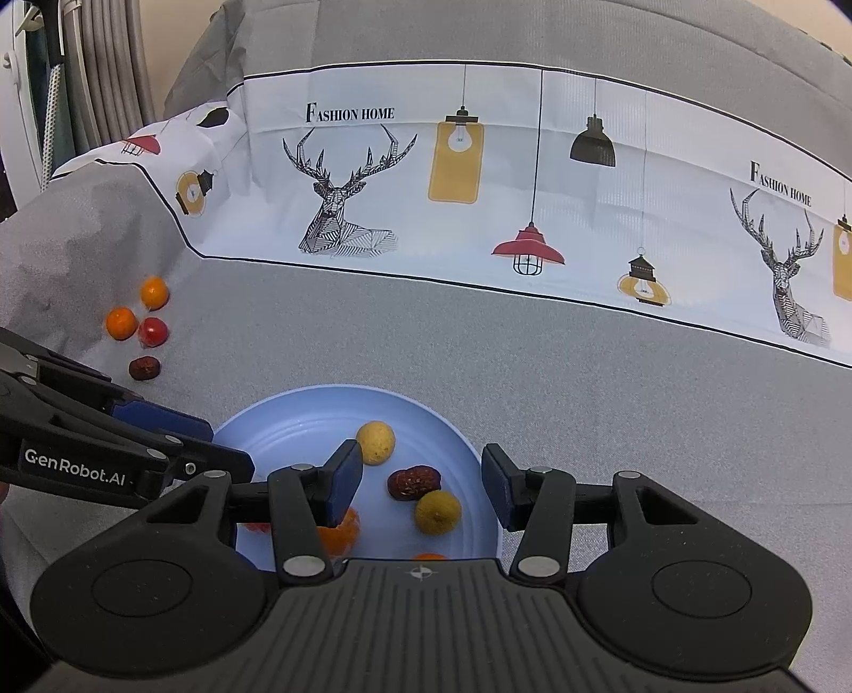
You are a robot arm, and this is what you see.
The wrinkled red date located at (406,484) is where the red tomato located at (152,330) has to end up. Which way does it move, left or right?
right

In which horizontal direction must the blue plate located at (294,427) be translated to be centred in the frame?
right

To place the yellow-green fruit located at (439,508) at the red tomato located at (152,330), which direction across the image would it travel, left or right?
left

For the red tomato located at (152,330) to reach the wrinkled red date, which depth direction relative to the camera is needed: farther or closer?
closer

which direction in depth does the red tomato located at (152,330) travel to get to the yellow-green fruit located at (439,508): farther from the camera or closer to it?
closer

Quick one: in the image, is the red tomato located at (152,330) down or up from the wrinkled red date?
up

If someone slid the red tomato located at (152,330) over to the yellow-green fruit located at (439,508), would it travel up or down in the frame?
down

